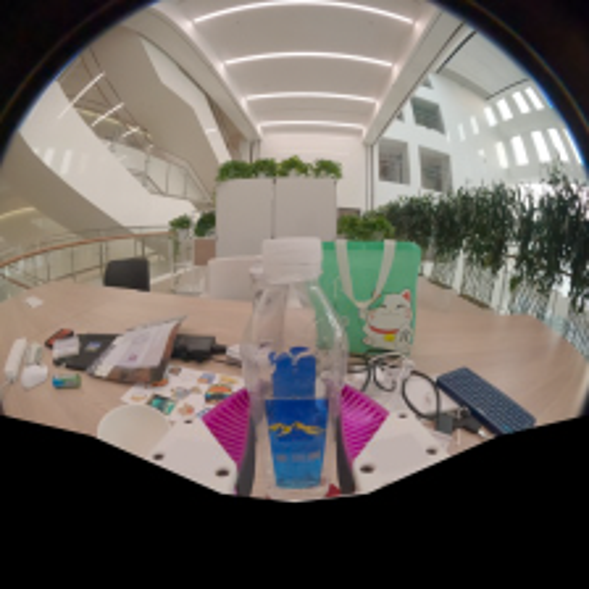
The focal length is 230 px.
> Is the spot at 466,303 farther from the camera than the green-and-white bag at 369,298? Answer in JSON.
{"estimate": true}
> Which has the larger distance to the camera, the spot at 216,216 or the spot at 490,290? Answer in JSON.
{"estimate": "spot at 216,216"}
> The spot at 159,190 and the spot at 400,337: which one is nearer to the camera? Answer in JSON.
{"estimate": "spot at 400,337"}
